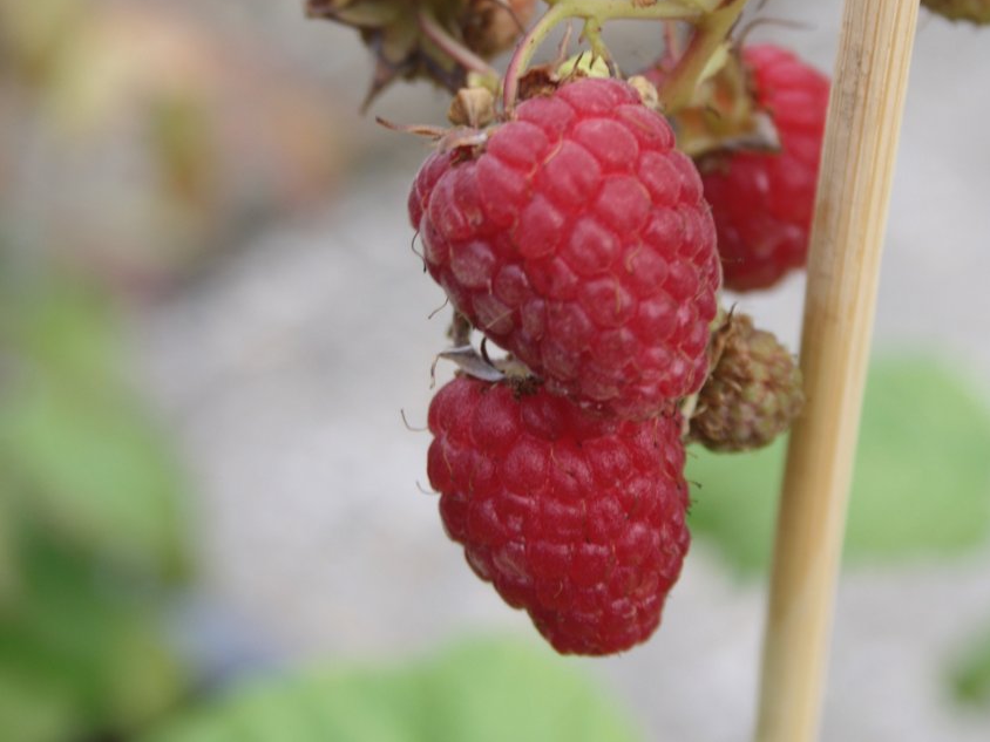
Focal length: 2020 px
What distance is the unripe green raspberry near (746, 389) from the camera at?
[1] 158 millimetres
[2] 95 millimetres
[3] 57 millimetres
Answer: [1]
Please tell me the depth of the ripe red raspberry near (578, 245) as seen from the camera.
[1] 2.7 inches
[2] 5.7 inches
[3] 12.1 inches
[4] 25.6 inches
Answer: [2]
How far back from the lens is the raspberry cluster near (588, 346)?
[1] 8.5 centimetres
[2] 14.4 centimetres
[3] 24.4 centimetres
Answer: [2]
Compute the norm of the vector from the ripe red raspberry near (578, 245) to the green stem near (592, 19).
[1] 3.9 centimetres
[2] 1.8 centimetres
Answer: [2]
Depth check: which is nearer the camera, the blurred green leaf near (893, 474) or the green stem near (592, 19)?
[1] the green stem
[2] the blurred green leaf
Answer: [1]
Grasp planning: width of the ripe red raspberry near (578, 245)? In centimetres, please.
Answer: 1.9 centimetres
